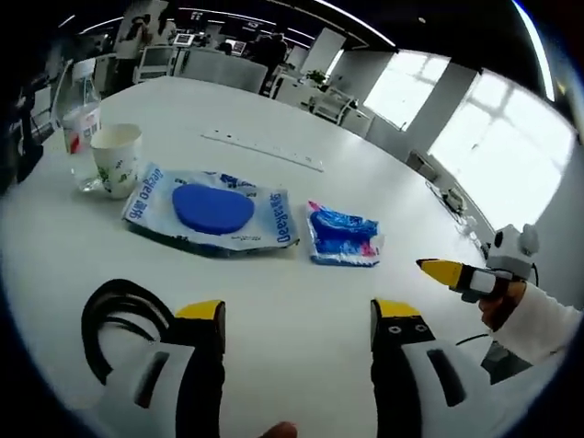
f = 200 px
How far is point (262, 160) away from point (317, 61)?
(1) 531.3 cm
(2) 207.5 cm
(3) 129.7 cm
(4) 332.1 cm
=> 1
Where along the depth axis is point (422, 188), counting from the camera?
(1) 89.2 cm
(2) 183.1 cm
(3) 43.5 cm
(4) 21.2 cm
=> 1
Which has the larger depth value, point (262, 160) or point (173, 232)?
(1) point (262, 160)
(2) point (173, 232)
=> 1
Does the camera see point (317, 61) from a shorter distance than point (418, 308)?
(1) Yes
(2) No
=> 2
